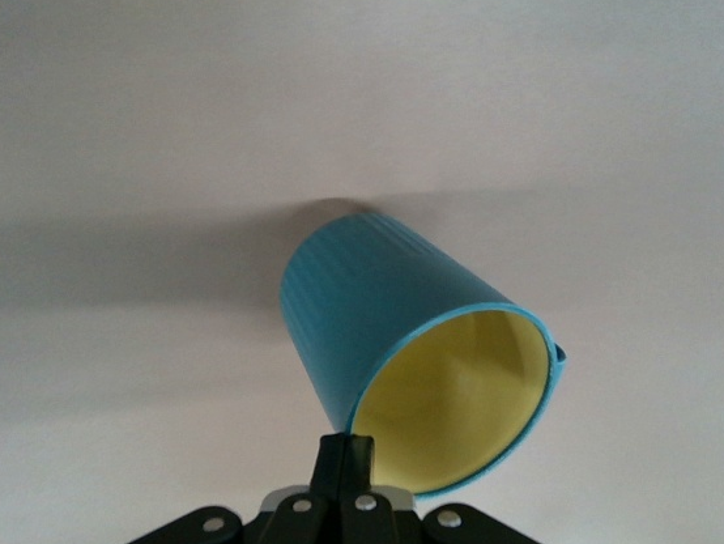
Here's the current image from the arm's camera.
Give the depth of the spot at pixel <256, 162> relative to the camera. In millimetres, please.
Roughly 233 millimetres from the viewpoint.

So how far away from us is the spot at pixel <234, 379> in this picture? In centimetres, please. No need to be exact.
About 30 centimetres from the camera.

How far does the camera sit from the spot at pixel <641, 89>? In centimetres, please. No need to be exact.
24 centimetres from the camera.

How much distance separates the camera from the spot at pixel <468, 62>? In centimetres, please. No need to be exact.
That's 22 centimetres.

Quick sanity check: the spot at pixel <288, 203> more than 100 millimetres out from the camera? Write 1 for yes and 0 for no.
1

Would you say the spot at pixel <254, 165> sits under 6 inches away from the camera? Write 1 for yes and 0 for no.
0

